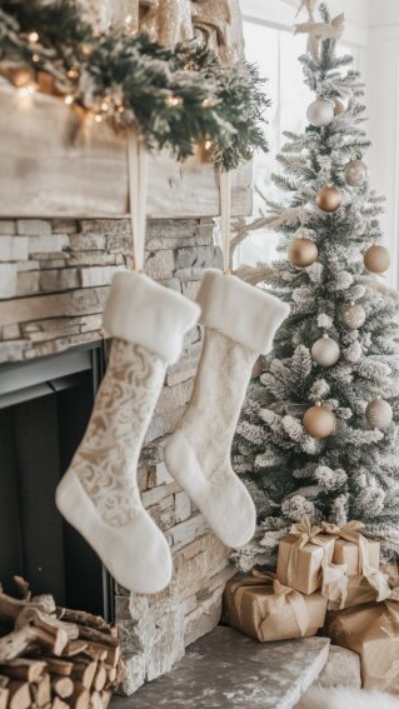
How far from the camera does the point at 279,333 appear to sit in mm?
2625

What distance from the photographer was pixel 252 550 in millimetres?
2525

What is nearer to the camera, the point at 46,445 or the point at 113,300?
the point at 113,300

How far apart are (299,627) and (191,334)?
81 centimetres

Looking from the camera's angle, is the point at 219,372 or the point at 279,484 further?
the point at 279,484

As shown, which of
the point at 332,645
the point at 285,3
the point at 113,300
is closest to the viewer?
the point at 113,300

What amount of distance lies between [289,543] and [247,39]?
66.0 inches

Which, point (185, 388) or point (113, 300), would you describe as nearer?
point (113, 300)

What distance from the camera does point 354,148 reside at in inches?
101

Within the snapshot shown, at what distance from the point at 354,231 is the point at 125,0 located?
38.8 inches

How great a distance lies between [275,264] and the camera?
2635mm

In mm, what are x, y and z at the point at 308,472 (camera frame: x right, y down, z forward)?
(300, 324, 2562)

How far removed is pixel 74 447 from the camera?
2.06 m

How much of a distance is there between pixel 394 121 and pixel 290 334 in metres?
1.79

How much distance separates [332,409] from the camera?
253cm

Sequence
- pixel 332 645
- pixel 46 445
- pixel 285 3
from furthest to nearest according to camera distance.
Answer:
1. pixel 285 3
2. pixel 332 645
3. pixel 46 445

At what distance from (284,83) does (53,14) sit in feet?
6.78

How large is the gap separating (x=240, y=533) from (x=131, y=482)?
0.35 meters

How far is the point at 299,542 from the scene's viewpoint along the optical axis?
8.00 feet

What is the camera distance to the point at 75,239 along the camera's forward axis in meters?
1.85

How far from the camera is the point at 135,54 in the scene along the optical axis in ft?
5.04

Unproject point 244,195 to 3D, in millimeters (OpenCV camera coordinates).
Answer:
(115, -405, 2378)

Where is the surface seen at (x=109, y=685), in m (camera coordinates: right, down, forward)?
(-0.19, 0.69, 1.94)
